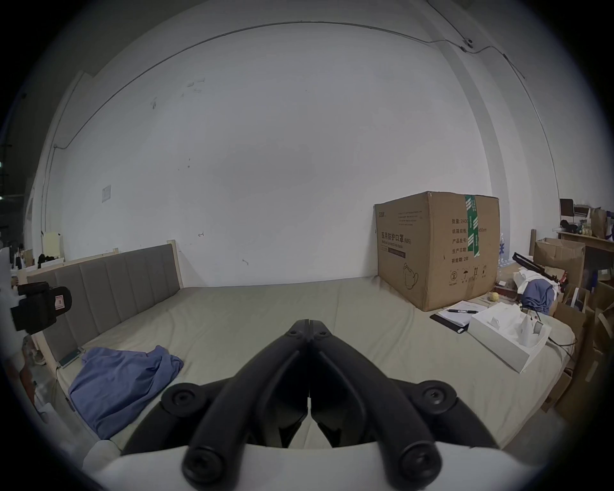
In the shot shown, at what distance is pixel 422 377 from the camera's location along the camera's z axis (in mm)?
316

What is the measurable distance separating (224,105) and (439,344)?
190.8 centimetres

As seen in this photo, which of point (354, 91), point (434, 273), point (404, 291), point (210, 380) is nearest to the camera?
point (210, 380)

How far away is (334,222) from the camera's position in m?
1.20

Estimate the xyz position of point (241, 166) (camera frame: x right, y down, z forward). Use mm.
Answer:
(-454, -556, 1147)

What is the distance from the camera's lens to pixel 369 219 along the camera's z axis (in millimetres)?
1195

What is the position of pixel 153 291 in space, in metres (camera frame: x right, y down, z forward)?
(-0.988, 0.295, 0.876)

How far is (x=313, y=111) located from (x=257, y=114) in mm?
412

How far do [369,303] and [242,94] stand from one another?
5.633 feet

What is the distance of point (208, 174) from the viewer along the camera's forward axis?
115.0cm

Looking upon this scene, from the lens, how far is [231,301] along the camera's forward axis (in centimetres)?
93.7

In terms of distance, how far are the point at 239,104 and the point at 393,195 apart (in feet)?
4.49

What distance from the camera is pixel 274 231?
1203 millimetres

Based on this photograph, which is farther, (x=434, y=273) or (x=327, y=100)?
(x=327, y=100)

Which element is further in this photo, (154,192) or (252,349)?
(154,192)

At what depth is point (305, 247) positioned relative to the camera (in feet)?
3.99

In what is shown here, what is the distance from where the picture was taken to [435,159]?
1.11 meters

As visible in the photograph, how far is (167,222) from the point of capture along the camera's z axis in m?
1.19

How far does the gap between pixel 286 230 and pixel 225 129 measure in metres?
0.92

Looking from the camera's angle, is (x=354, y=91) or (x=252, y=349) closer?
(x=252, y=349)

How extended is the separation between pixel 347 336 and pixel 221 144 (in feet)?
4.68

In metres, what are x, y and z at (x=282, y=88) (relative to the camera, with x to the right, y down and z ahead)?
(-0.187, -1.231, 1.064)

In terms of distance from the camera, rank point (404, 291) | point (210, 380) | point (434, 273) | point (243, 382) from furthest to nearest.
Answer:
point (404, 291) → point (434, 273) → point (210, 380) → point (243, 382)
